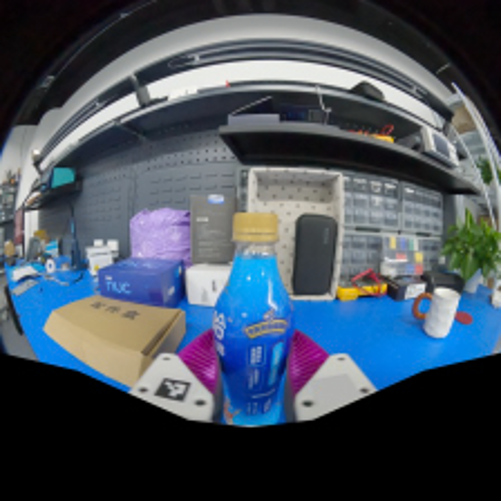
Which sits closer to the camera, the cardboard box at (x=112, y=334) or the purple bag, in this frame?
From the camera's viewpoint, the closer of the cardboard box at (x=112, y=334) and the purple bag is the cardboard box.
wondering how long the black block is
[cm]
The true length of the black block, not its pixel size, is 21.5 cm.
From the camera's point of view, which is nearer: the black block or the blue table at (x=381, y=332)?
Of the black block and the blue table, the one in front from the camera's view is the blue table.
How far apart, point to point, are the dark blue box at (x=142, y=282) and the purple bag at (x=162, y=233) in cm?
The purple bag lies at a distance from the dark blue box at (x=142, y=282) of about 21.2 cm.
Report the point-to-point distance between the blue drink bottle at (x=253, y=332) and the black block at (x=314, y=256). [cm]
distance from the blue drink bottle to the black block is roughly 42.1 cm
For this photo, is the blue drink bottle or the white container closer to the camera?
Checking the blue drink bottle against the white container, the one with less depth is the blue drink bottle.
